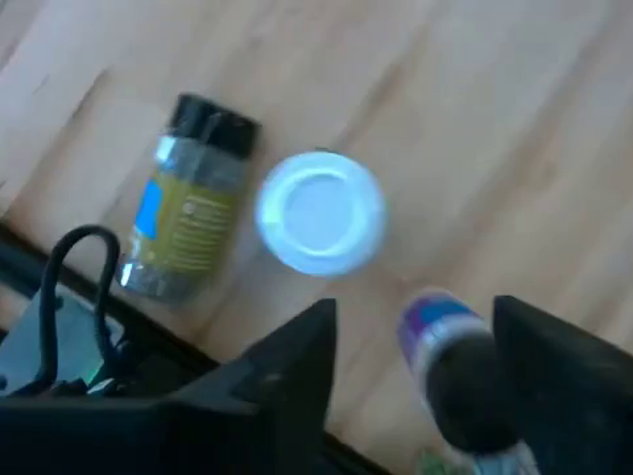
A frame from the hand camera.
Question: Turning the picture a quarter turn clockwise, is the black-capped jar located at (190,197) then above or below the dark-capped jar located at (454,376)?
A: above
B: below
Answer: A: above

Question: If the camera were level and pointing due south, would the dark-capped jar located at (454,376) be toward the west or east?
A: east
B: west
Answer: B: west

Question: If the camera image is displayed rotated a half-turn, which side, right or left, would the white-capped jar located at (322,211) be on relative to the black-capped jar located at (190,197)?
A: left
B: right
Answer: A: left

